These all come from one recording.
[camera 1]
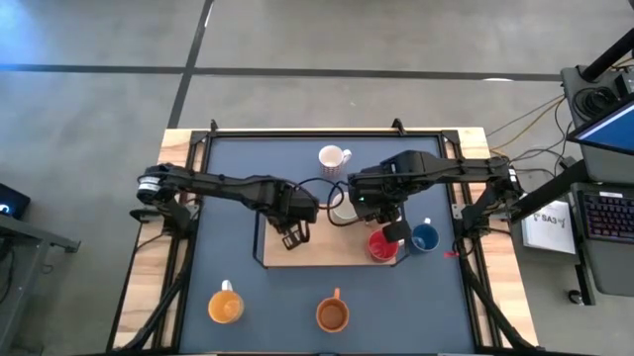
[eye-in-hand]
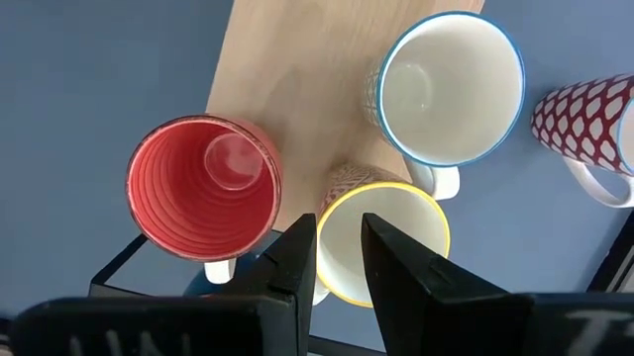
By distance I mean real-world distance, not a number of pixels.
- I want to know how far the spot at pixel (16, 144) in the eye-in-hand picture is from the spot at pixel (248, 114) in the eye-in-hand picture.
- 24 cm
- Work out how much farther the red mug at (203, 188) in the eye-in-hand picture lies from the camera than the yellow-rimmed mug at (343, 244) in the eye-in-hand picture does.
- 4 cm
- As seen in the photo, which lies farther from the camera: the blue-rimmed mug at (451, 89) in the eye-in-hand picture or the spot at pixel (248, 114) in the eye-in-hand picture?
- The spot at pixel (248, 114) in the eye-in-hand picture
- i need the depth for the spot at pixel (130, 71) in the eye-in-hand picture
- 30 cm
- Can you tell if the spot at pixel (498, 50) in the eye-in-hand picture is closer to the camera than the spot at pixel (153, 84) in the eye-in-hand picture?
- Yes
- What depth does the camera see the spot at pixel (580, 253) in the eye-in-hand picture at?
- 37 cm
